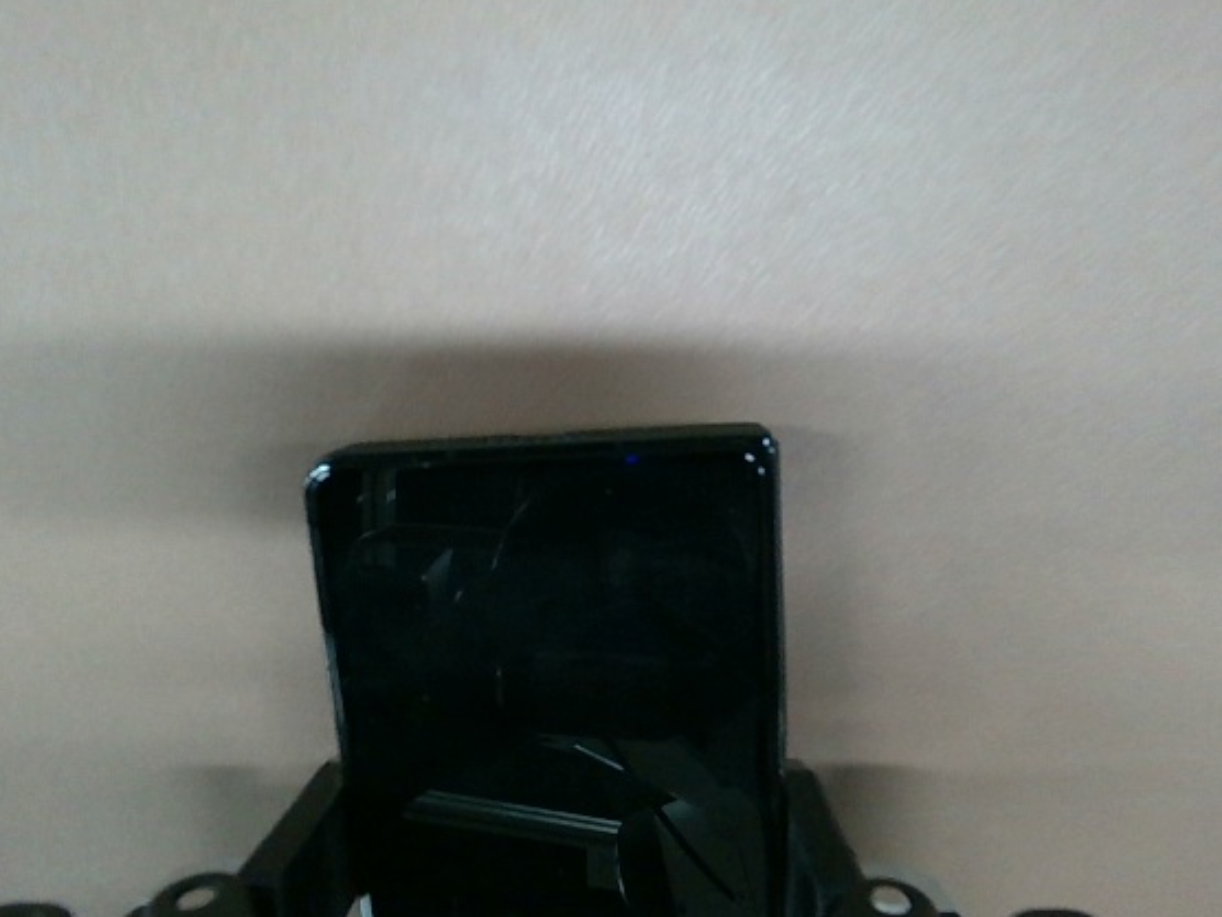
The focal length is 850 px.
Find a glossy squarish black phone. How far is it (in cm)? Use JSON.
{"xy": [554, 610], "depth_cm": 12.6}
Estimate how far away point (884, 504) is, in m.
0.137
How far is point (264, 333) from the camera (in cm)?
12.9
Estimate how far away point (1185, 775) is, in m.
0.149
